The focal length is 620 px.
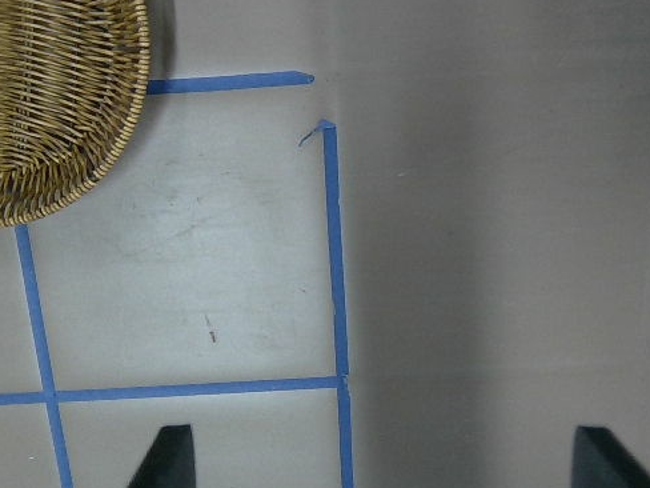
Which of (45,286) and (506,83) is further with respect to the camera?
(45,286)

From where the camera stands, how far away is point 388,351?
0.487 meters

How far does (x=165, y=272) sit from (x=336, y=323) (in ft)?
0.449

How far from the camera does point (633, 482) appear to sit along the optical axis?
118mm

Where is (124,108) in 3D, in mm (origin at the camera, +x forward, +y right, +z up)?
(415, -135, 91)

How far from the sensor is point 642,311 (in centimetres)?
48.0

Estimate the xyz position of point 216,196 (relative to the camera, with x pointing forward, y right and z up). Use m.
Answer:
(0.458, -0.081, 0.035)

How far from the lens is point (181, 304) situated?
1.569 feet

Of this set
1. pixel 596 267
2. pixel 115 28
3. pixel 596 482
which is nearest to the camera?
pixel 596 482

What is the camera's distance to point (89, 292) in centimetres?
47.5

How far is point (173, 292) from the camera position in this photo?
0.476 meters

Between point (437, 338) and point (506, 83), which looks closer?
point (506, 83)

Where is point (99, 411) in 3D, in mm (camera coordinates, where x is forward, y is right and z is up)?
(499, -183, -135)

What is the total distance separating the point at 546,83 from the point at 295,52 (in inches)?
7.08

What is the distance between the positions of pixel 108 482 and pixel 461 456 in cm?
29.4

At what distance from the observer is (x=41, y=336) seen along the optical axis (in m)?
0.484

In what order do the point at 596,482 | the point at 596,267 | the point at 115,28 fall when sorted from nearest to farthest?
the point at 596,482 → the point at 115,28 → the point at 596,267

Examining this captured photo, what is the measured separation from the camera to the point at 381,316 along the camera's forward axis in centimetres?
48.1

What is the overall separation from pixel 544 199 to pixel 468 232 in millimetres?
60

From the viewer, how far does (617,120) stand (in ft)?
1.466

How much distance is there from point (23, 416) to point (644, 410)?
502 mm

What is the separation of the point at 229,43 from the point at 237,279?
0.567 feet
